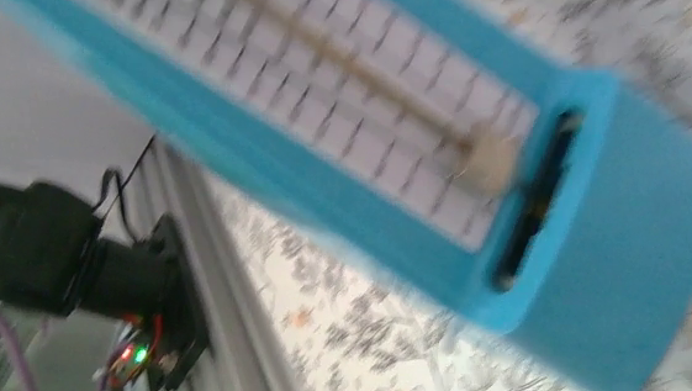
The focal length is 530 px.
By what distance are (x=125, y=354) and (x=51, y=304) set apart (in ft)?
0.27

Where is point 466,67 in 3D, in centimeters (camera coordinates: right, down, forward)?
(3.4, -3.6, 15.1)

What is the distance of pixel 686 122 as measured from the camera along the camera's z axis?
0.19 meters

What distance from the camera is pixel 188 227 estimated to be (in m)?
0.50

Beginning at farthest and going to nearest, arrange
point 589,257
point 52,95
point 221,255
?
1. point 52,95
2. point 221,255
3. point 589,257

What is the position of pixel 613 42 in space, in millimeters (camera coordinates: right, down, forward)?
(117, -67, 227)

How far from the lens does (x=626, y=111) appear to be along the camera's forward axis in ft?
0.46

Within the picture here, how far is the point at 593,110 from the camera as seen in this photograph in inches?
5.54

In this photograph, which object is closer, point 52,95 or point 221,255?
point 221,255

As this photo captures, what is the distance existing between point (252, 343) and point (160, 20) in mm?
251

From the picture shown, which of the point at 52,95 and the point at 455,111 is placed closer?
the point at 455,111

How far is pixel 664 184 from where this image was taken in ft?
0.48

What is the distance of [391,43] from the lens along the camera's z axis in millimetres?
147

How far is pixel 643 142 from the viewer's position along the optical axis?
14.2 cm

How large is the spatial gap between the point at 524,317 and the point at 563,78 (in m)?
0.07

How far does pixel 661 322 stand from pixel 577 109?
71mm

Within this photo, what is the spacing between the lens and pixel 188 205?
21.08 inches

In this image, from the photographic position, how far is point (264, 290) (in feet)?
1.18

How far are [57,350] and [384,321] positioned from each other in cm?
54.7

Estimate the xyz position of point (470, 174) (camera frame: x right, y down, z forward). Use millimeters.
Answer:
(34, -6, 144)

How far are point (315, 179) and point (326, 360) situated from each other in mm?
169

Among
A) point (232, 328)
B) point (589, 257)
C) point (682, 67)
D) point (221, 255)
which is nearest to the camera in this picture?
point (589, 257)

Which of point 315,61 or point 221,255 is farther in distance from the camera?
point 221,255
